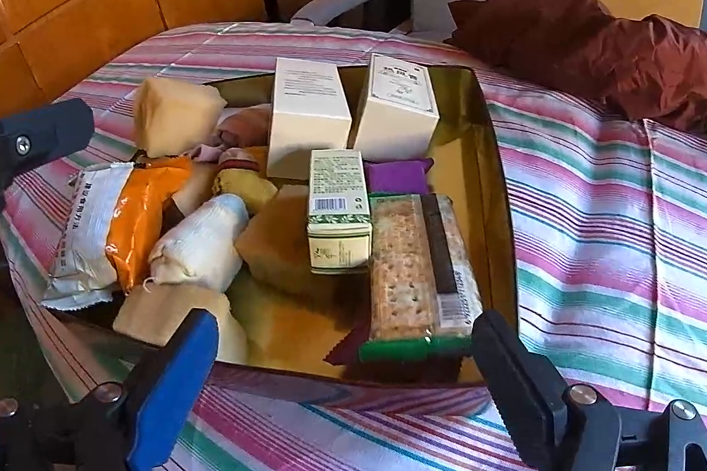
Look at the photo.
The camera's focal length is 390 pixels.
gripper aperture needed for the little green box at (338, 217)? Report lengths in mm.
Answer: approximately 30 mm
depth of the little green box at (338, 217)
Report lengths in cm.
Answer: approximately 18.4 cm
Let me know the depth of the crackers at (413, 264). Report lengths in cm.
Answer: approximately 18.1 cm
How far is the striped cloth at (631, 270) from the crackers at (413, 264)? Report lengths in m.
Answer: approximately 0.166 m
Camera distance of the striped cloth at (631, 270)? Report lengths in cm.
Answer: approximately 20.9 cm
